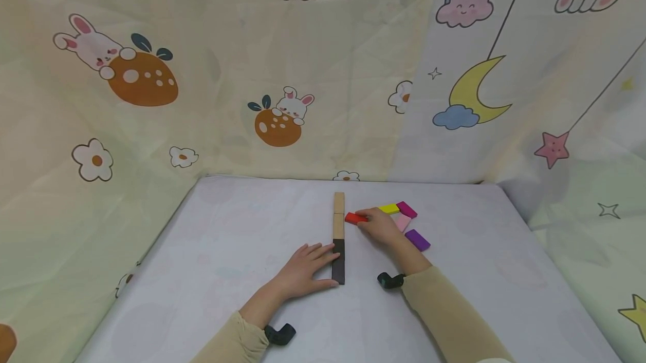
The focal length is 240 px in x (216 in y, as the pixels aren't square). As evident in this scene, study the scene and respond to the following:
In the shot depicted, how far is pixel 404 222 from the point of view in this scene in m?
0.654

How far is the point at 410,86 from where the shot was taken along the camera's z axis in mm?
559

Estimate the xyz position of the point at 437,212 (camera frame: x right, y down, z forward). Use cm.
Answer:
(32.6, 9.7, 69.1)

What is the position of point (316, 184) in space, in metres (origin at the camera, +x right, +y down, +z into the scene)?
(-0.022, 0.011, 0.790)

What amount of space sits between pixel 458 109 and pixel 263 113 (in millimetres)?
489

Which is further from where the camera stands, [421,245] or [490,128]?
[490,128]

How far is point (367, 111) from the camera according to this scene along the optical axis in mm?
604

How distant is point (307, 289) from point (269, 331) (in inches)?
4.20

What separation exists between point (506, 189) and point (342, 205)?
50.9cm

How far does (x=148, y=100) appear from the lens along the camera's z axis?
546 millimetres

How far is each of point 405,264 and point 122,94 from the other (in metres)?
0.723

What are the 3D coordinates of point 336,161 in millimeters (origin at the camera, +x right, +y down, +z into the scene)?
(41, -68, 745)

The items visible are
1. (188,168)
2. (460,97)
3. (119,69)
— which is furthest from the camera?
(188,168)

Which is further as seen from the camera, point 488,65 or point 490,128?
point 490,128

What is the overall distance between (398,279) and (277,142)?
493 millimetres

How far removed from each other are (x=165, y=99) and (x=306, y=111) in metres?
0.332

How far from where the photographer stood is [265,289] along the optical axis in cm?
49.2

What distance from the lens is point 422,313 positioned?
45.2cm

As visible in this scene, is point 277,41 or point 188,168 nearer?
point 277,41

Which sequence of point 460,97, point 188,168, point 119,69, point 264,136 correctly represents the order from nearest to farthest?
point 119,69 < point 460,97 < point 264,136 < point 188,168

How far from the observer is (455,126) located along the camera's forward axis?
0.625 metres

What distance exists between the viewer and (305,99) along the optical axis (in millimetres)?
569

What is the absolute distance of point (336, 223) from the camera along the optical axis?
667mm
